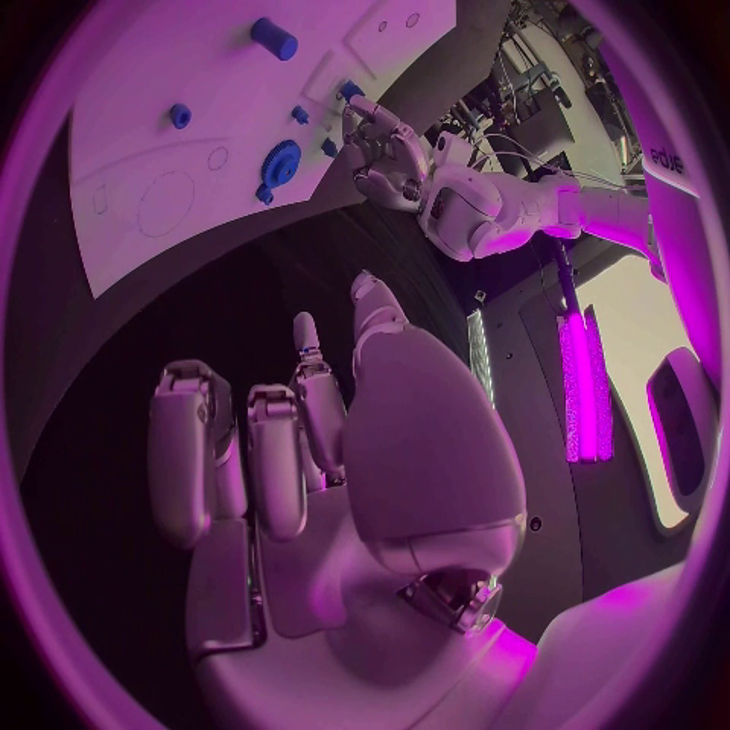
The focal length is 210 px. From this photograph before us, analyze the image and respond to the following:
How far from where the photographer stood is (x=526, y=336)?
5.477ft

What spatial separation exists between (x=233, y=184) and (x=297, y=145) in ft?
0.33

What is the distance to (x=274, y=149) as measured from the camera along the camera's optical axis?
18.9cm

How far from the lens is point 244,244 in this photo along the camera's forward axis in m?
0.34

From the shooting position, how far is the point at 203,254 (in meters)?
0.24

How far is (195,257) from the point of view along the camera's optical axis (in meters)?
0.23

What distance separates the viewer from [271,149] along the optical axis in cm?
18.8

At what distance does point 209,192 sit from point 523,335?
2.43 meters

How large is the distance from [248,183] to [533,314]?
255.8 centimetres

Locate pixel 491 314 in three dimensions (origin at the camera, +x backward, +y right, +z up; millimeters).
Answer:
(-2220, 1658, 509)

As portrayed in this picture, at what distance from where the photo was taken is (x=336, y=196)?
0.54 meters

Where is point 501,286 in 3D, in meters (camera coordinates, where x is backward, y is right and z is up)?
(-2.211, 1.836, 0.812)

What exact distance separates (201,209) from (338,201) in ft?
1.65

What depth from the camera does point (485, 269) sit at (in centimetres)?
221.7

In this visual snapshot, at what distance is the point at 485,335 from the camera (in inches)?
83.85

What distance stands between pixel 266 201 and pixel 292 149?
70 millimetres

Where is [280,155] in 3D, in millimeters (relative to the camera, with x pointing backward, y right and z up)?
(-197, -100, 213)
